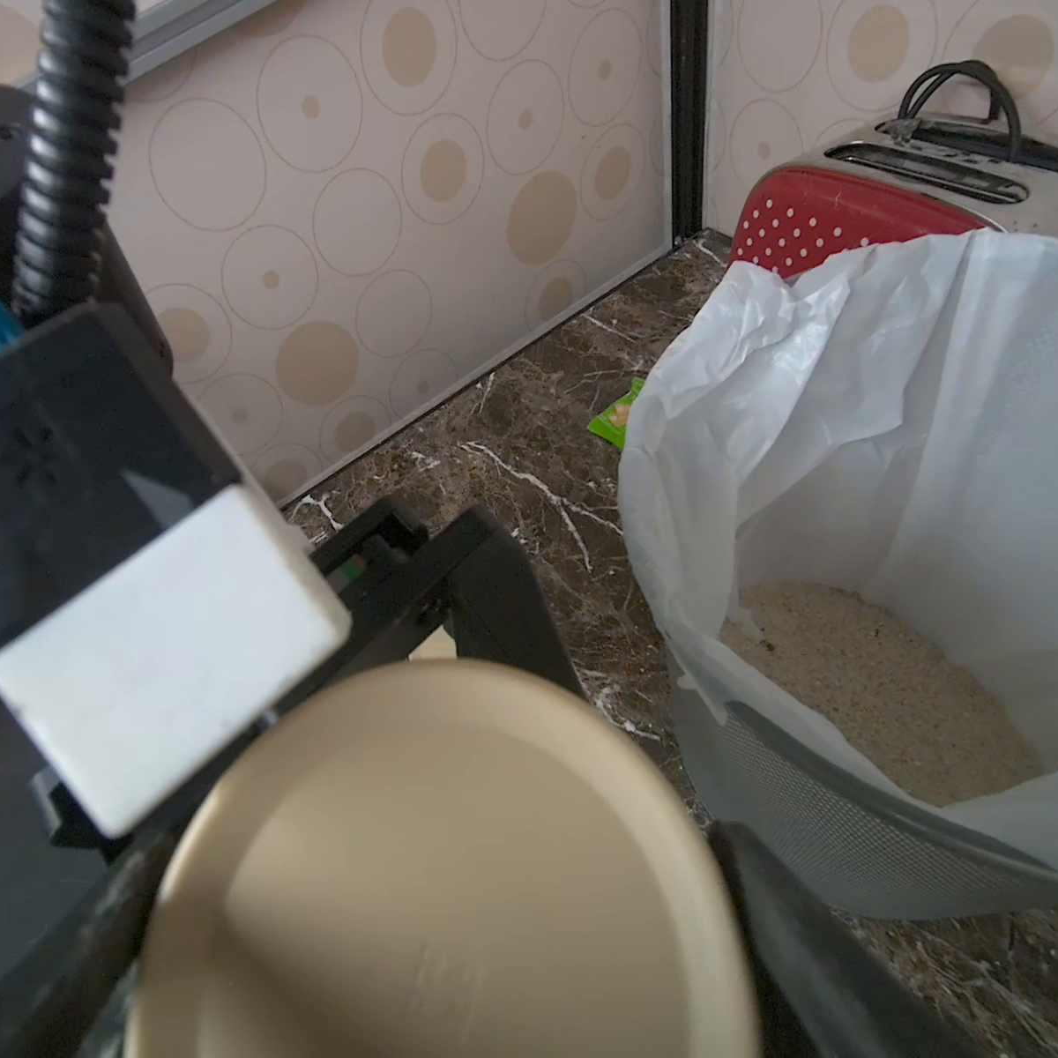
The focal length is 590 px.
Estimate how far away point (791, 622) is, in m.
0.451
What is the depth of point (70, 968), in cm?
6.7
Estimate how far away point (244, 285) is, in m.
0.634
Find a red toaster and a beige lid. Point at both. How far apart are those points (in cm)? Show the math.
Red toaster: at (944, 174), depth ≈ 45.0 cm
Beige lid: at (444, 879), depth ≈ 7.7 cm
Gap in the image plane ≈ 48.0 cm
Depth gap = 45.0 - 7.7 = 37.3 cm
Total distance = √(gap in the image plane² + depth gap²) = √(48.0² + 37.3²) = 60.8 cm
